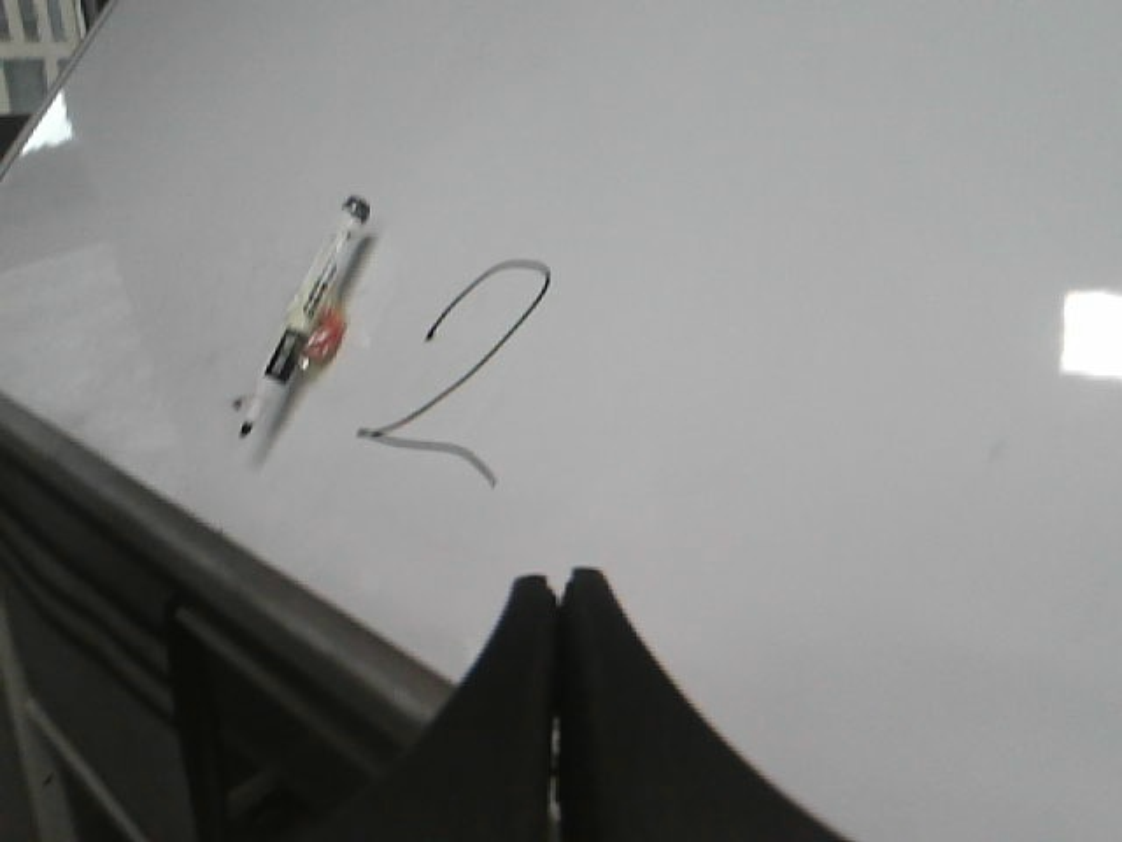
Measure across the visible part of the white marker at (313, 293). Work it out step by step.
True span ≈ 14.1 cm
Edge pixels: (248, 434), (359, 198)
Apparent span = sqrt((359 - 248)^2 + (434 - 198)^2) = 261 px
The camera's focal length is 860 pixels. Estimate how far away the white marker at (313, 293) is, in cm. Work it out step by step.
Distance from the camera = focal length * true span / apparent span = 860 * 14.1 / 261 = 46.5 cm
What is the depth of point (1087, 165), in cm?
29.8
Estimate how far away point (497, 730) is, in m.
0.08
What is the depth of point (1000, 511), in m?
0.27
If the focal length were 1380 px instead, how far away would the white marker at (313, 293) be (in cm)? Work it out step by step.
Distance from the camera = focal length * true span / apparent span = 1380 * 14.1 / 261 = 74.6 cm
